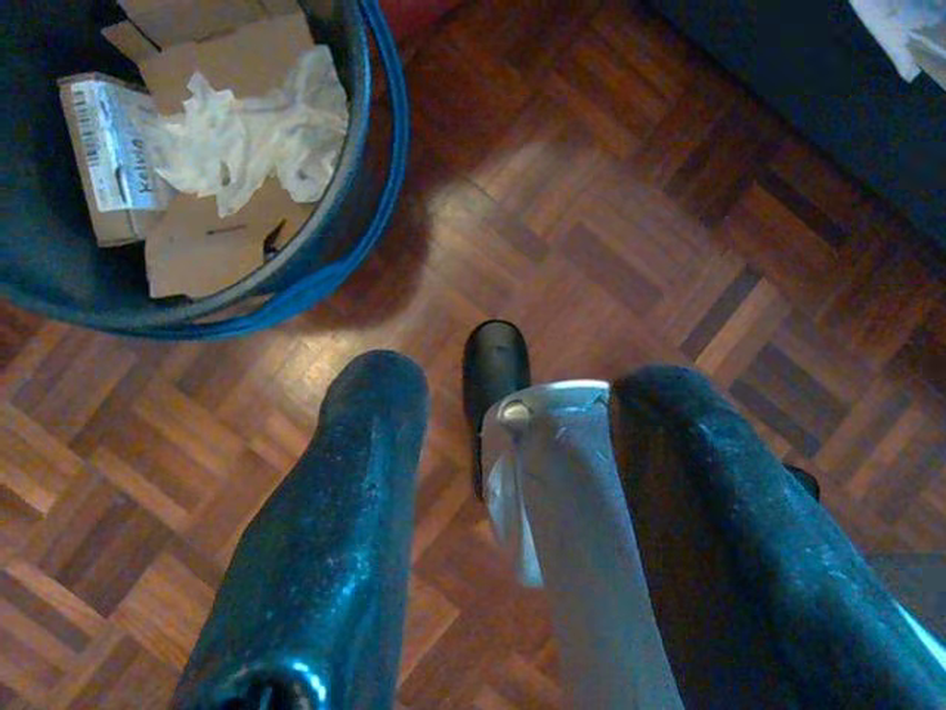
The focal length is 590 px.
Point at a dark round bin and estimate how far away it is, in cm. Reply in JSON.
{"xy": [349, 191], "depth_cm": 37.4}
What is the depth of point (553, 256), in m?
0.642
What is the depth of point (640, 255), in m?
0.644
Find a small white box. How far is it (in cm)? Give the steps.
Pixel: (110, 139)
Opposite edges: (99, 73), (141, 239)
Span in pixels = √((141 − 99)² + (239 − 73)²) = 171 px
Real span ≈ 12.7 cm
Depth = focal length × real span ÷ span in pixels = 590 × 12.7 ÷ 171 = 43.8 cm
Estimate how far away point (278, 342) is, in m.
0.640
